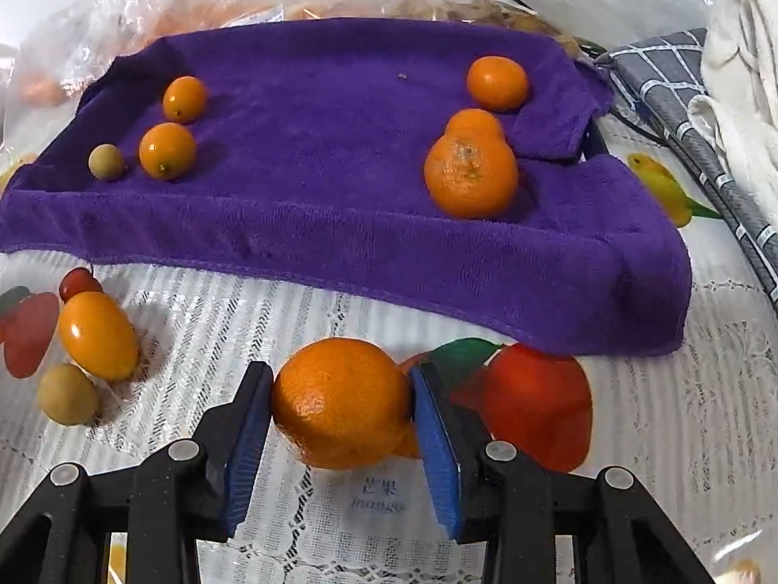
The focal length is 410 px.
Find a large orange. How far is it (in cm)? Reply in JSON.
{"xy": [339, 397], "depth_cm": 9.9}
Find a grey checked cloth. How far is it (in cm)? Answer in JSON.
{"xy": [655, 74], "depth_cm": 19.8}
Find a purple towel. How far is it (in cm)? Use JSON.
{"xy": [317, 131], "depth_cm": 23.0}
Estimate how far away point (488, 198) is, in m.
0.15
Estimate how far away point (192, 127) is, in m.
0.25
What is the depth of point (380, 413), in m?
0.10
